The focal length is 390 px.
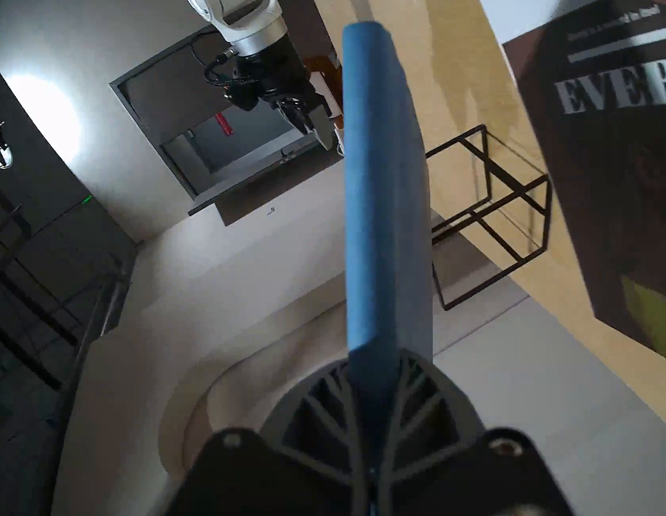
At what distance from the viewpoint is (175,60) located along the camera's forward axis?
3556mm

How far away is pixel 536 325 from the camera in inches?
53.45

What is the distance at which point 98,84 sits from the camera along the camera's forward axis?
11.763ft

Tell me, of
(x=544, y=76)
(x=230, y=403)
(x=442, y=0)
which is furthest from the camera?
(x=230, y=403)

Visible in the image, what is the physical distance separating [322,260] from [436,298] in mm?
730

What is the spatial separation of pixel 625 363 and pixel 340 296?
1881mm

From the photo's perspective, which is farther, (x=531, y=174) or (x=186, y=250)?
(x=186, y=250)

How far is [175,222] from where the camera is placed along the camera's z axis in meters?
4.589

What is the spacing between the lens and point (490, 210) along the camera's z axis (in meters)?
0.340

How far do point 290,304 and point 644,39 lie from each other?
82.79 inches

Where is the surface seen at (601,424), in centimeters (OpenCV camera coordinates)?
(90.9, 57.8, 114.8)

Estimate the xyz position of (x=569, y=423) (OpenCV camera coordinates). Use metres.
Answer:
(0.724, 0.520, 1.069)

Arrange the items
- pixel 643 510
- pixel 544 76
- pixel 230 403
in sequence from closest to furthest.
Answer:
pixel 544 76
pixel 643 510
pixel 230 403

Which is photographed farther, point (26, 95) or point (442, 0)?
point (26, 95)

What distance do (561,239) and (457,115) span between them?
19.7cm

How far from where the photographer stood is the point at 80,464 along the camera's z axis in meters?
1.962

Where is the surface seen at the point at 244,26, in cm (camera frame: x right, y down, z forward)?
(-11.2, -28.2, 45.5)

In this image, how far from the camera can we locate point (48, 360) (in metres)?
3.932

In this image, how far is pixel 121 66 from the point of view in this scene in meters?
3.541

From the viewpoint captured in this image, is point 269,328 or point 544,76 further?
point 269,328

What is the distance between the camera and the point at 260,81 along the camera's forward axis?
511mm

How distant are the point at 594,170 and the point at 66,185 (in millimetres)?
5847

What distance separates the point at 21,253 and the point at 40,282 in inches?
18.50
